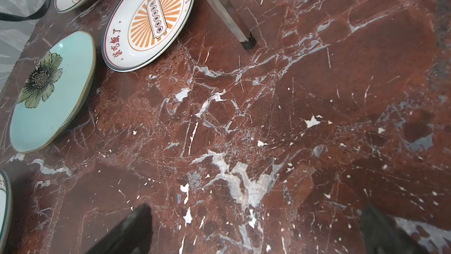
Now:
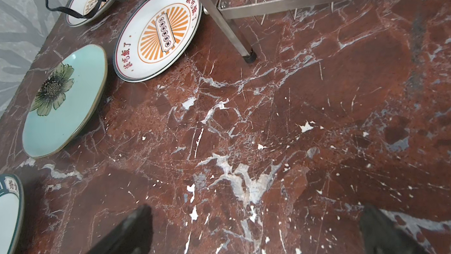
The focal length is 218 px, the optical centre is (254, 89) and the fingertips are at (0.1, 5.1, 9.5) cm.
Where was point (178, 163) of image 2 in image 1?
[171, 161]
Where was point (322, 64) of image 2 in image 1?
[330, 50]
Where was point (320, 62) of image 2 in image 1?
[328, 48]
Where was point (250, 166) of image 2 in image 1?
[249, 165]
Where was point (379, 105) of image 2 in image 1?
[397, 97]
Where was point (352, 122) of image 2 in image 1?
[365, 116]
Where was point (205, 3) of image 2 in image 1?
out of view
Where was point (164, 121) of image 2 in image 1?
[155, 114]
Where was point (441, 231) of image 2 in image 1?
out of view
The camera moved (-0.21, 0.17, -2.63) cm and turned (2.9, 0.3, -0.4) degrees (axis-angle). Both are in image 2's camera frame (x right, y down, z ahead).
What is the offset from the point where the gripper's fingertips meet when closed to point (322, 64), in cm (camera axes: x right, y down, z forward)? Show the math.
Same point in image 1: (330, 50)
Lens distortion: small
Without the rotation = (330, 50) rotated by (-2.9, -0.3, 0.4) degrees = (328, 62)
Parallax in x = 328 - 322 = 6 px, too small to triangulate
Estimated depth: about 23.6 cm
Right of the camera: about 7.3 cm
Down from the camera: about -2.5 cm
Offset = (right, down, depth) - fingertips = (7.3, -2.5, 23.6) - (0.1, 5.1, 9.5) = (7.2, -7.6, 14.1) cm
Between the fingers? no
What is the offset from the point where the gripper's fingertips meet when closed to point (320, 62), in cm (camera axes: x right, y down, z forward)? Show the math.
Same point in image 1: (328, 48)
Lens distortion: small
Without the rotation = (328, 48) rotated by (-2.9, -0.3, 0.4) degrees = (326, 60)
Parallax in x = 326 - 320 = 6 px, too small to triangulate
Estimated depth: about 23.7 cm
Right of the camera: about 7.2 cm
Down from the camera: about -2.7 cm
Offset = (right, down, depth) - fingertips = (7.2, -2.7, 23.7) - (0.1, 5.1, 9.5) = (7.1, -7.8, 14.2) cm
Between the fingers? no
